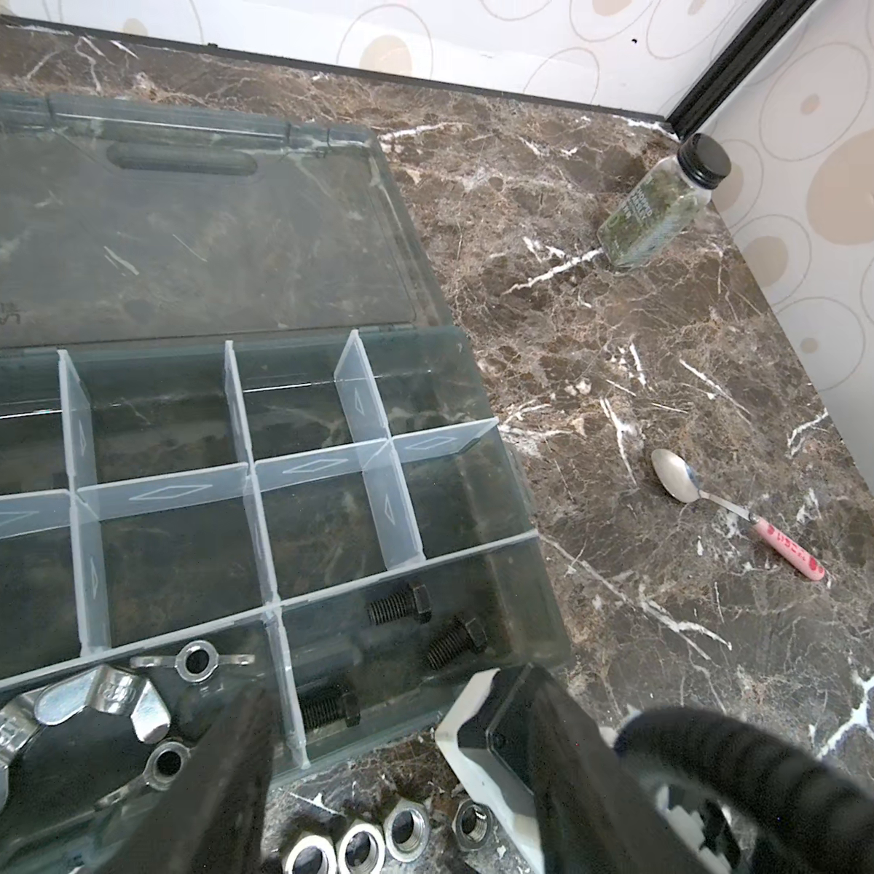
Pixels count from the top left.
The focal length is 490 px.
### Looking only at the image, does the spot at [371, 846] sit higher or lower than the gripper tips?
lower

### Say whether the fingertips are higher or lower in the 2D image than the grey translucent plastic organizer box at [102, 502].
lower

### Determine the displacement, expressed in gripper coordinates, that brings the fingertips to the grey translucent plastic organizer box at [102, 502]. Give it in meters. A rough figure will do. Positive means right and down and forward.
[-0.13, 0.04, 0.13]

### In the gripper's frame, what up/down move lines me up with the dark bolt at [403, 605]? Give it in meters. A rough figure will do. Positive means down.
0.11

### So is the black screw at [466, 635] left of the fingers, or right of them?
right

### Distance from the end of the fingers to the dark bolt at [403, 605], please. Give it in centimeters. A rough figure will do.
18

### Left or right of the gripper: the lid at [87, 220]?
left

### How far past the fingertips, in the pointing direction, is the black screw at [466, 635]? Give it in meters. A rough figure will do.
0.14

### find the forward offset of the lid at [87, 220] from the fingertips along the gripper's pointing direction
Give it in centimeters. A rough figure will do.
28

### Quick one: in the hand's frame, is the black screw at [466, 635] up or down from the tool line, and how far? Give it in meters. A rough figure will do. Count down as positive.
0.13

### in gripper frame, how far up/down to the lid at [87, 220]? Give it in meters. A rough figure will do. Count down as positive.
-0.06

